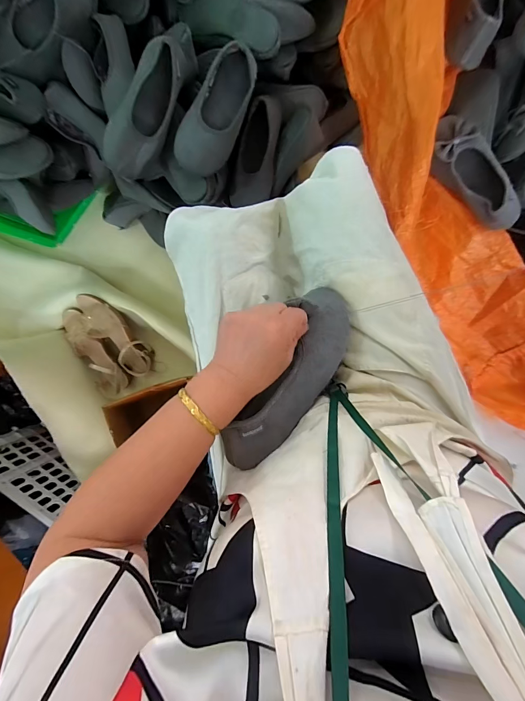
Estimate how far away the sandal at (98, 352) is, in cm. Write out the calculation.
Edge pixels: (66, 309), (121, 393)
Physical span parallel to the image plane ≈ 26.2 cm
Span in the image = √((121 − 66)² + (393 − 309)²) = 100 px
Focal length ≈ 330 px
Depth = focal length × physical span ÷ span in the image = 330 × 26.2 ÷ 100 = 86.5 cm
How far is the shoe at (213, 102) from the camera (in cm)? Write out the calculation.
Edge pixels: (248, 47), (186, 171)
Physical span parallel to the image plane ≈ 25.5 cm
Span in the image = √((248 − 186)² + (171 − 47)²) = 139 px
Depth = focal length × physical span ÷ span in the image = 330 × 25.5 ÷ 139 = 60.5 cm
